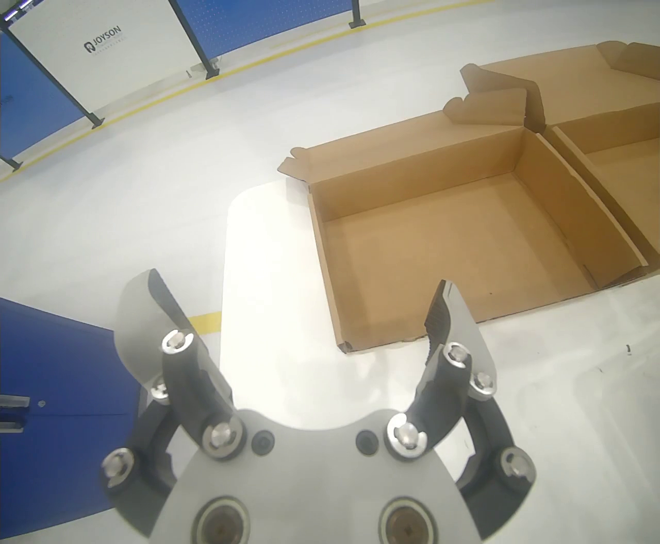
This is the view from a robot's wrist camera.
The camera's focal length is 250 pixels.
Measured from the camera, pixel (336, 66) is 194.1 cm away.
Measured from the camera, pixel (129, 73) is 225.7 cm away.
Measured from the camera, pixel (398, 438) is 5.8 cm away.
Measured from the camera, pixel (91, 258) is 157.9 cm away.
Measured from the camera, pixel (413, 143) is 36.1 cm away.
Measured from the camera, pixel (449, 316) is 9.8 cm away.
